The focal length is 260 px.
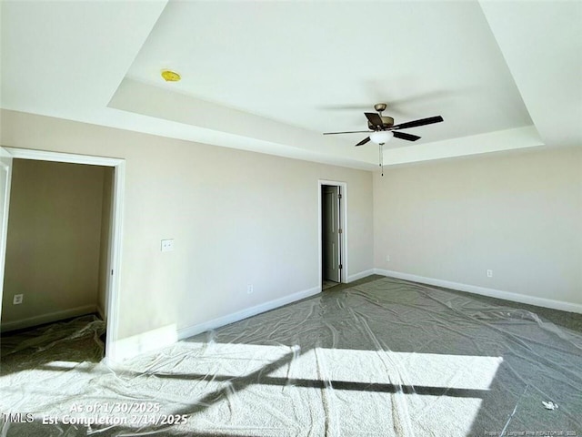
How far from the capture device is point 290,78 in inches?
94.0

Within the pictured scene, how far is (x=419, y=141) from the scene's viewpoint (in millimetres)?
4578

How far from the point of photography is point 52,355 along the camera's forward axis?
276cm

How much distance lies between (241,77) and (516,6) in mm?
1903

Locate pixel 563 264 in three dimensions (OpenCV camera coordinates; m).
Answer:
(4.15, 0.70, 3.95)

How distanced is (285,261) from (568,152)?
15.1ft

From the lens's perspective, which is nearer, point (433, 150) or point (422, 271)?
point (433, 150)

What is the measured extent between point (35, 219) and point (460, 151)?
648cm

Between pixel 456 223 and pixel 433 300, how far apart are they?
1.64 meters

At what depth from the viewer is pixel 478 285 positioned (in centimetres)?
477

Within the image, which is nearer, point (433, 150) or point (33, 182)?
point (33, 182)

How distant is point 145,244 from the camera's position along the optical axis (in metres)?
2.91

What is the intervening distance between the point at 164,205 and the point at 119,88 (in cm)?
124

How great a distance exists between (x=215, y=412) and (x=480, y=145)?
494 cm

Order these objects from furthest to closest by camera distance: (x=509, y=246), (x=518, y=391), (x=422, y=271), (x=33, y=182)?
(x=422, y=271)
(x=509, y=246)
(x=33, y=182)
(x=518, y=391)

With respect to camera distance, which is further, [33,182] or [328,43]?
[33,182]

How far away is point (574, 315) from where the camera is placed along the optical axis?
373 centimetres

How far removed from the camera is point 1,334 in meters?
3.18

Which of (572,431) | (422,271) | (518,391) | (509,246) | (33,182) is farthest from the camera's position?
(422,271)

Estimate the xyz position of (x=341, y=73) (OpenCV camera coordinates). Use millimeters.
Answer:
(447, -1286, 2299)

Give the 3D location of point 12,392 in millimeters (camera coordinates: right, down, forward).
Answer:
(-2347, 1466, 2184)

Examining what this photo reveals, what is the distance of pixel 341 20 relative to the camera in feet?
5.42

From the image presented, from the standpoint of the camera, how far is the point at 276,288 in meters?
4.21
